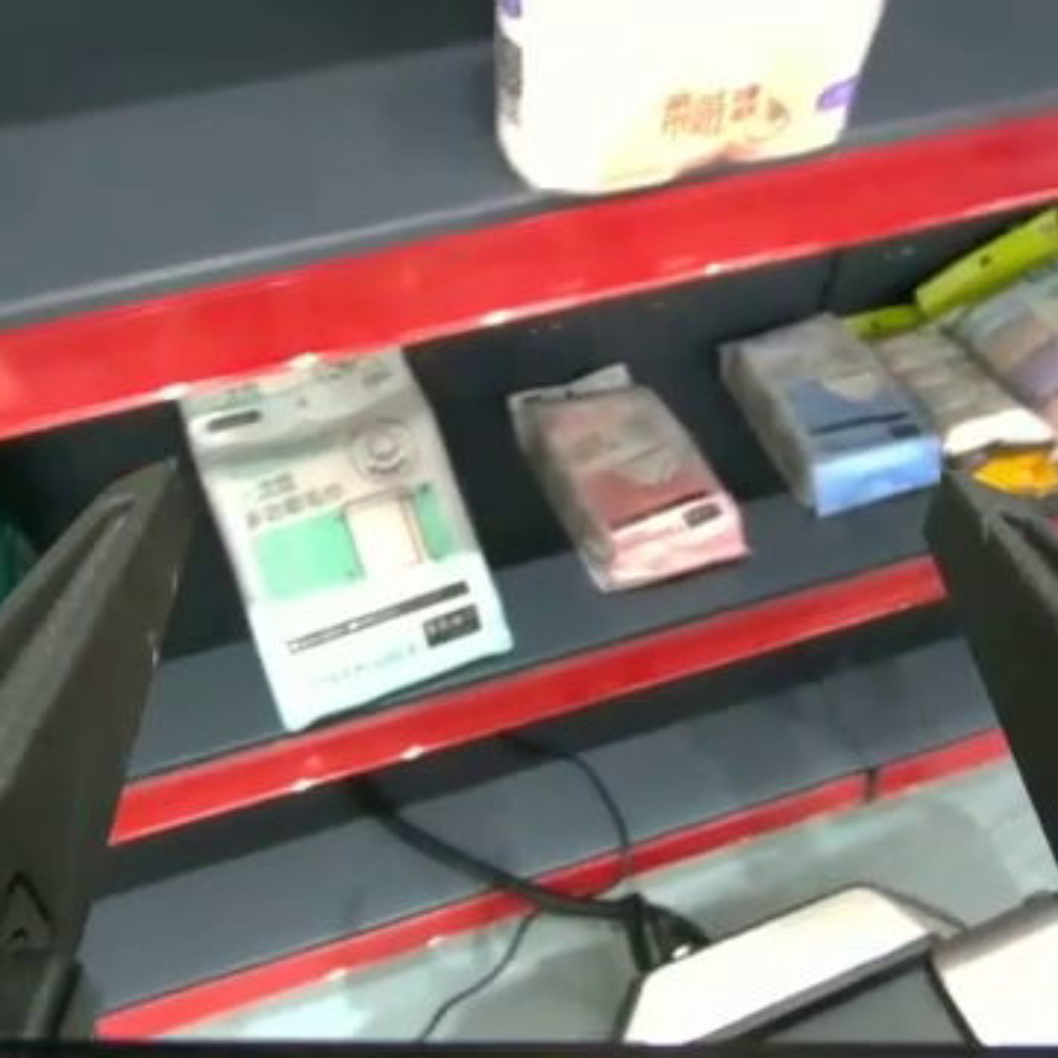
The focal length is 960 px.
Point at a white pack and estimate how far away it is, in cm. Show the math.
Position in the image: (665, 86)
Opposite edges: (501, 96), (853, 96)
Size in the image = 853 − 501 = 352 px
Actual size ≈ 14.2 cm
Distance from the camera = focal length × actual size / size in the image = 960 × 14.2 / 352 = 38.7 cm
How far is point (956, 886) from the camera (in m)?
1.140
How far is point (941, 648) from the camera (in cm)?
116.6
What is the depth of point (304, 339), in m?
0.389
